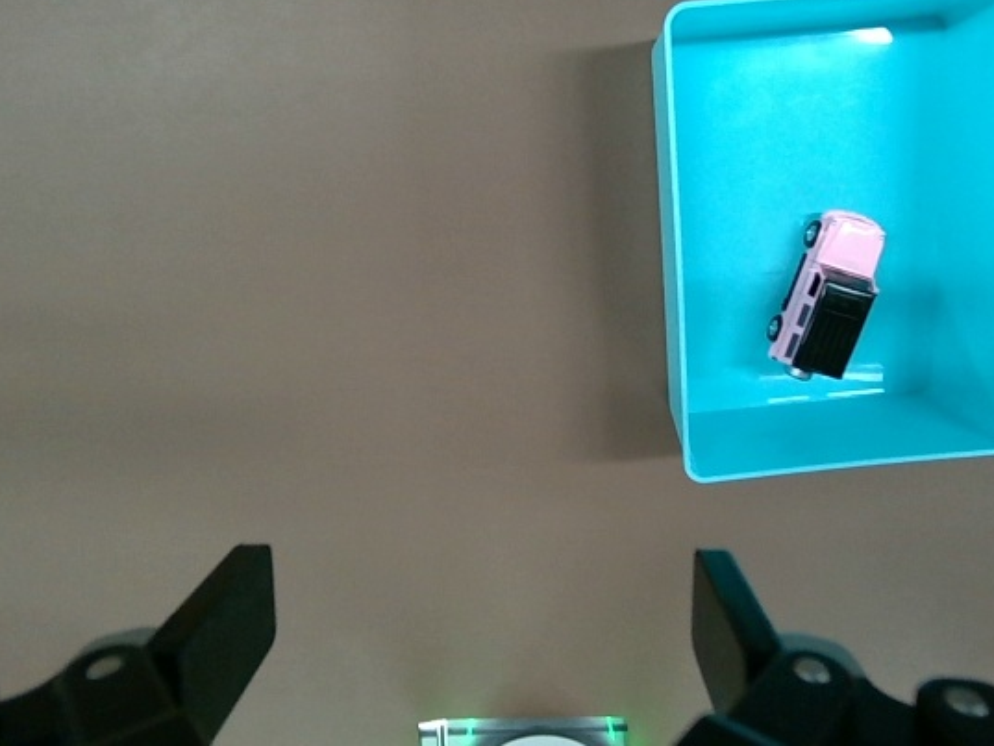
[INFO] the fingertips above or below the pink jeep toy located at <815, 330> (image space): below
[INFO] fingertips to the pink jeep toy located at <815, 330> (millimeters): 432
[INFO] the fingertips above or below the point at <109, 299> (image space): below
